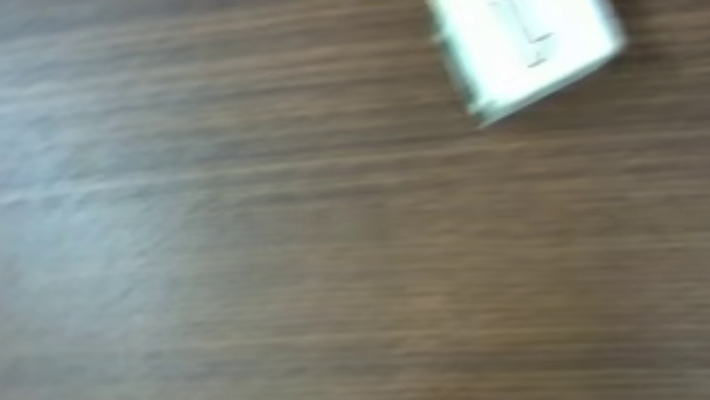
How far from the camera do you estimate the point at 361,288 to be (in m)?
0.189

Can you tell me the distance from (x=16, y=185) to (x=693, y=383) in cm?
19.3

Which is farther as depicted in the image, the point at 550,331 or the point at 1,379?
the point at 1,379

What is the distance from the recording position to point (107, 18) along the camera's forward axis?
0.651 ft

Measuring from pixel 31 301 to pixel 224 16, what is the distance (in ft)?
0.326

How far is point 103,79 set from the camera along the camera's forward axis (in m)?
0.199

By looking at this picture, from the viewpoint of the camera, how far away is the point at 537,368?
7.20 inches

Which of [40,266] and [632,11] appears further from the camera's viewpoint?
[40,266]

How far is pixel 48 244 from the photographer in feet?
0.659

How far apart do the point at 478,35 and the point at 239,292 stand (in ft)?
0.302

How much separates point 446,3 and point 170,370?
0.122 m

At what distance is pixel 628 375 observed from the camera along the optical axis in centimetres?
18.0

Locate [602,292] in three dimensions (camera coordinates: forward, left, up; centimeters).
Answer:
(18.1, -6.3, -2.4)

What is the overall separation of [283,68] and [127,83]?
0.147 ft

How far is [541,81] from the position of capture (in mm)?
155

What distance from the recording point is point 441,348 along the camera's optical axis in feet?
0.610

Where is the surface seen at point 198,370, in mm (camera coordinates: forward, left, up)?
(195, 44, -48)

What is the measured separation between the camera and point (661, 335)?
179 millimetres

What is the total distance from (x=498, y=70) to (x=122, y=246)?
0.113 meters

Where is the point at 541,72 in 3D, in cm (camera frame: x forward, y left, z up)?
(15.4, -4.0, 2.7)
